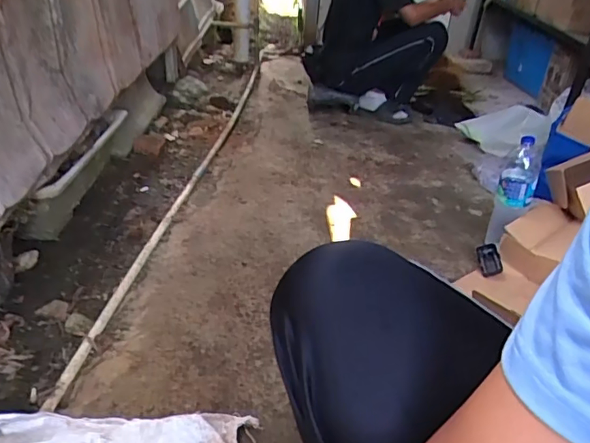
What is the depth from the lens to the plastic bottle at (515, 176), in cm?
123.4
